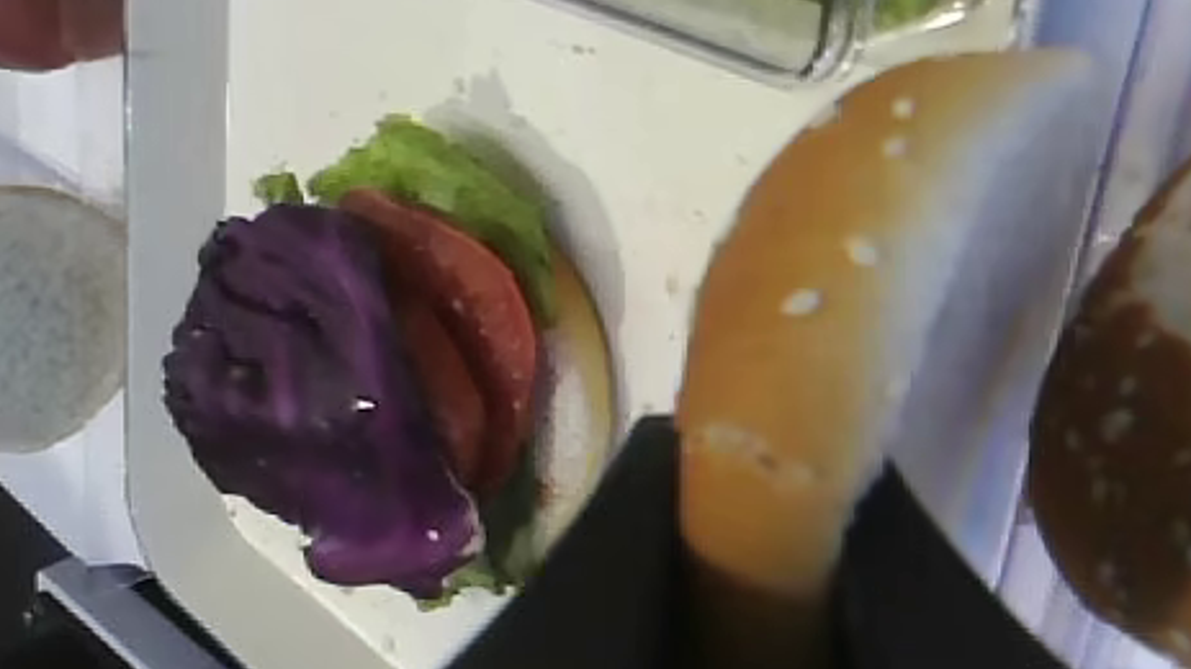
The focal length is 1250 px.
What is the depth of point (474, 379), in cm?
26.6
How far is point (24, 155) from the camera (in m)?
0.445
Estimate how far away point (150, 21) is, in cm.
34.1
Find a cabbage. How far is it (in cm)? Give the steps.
Pixel: (291, 392)
Endpoints: (231, 219), (368, 582)
Size in the image = sqrt((368 - 231)**2 + (582 - 219)**2) = 388 px
Physical size ~ 8.6 cm
Depth = focal length * physical size / size in the image = 1250 * 8.6 / 388 = 27.7 cm
